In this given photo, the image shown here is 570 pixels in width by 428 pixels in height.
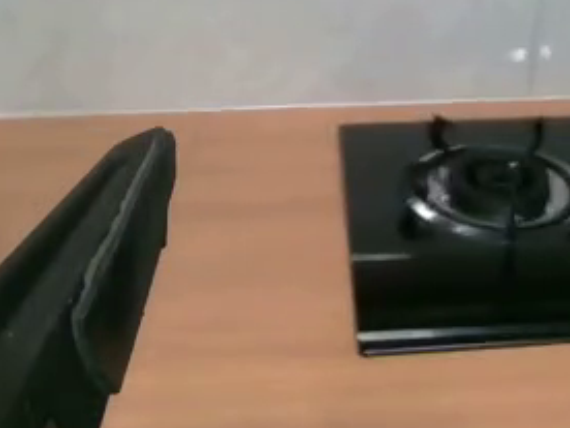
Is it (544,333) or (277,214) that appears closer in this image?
(544,333)

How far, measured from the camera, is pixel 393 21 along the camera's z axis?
3.028ft

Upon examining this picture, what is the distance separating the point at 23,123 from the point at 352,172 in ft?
1.540

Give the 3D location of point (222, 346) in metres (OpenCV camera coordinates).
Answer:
(-0.051, 0.110, 0.593)

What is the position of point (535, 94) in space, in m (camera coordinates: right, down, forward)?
(0.379, -0.182, 0.981)

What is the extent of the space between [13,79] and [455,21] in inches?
24.35

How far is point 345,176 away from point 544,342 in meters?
0.311

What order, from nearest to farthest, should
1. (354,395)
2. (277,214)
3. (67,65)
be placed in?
1. (354,395)
2. (277,214)
3. (67,65)

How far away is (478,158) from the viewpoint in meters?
0.778

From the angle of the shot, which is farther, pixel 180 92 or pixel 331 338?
pixel 180 92

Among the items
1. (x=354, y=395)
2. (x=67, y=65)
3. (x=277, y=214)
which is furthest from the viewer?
(x=67, y=65)

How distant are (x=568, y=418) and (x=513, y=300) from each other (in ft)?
0.411

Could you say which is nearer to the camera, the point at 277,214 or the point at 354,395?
the point at 354,395

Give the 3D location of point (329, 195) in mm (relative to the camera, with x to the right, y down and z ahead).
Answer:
(51, -22, 772)

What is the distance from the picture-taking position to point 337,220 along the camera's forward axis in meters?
0.730

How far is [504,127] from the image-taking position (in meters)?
0.872

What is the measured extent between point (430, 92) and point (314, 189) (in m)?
0.310

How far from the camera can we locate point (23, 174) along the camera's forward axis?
0.841 meters

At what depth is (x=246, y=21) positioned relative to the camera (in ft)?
3.044

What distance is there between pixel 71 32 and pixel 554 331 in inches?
28.55

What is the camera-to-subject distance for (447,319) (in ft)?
1.956

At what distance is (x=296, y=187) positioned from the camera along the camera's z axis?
0.788 metres

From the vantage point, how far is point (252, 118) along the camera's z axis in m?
0.942
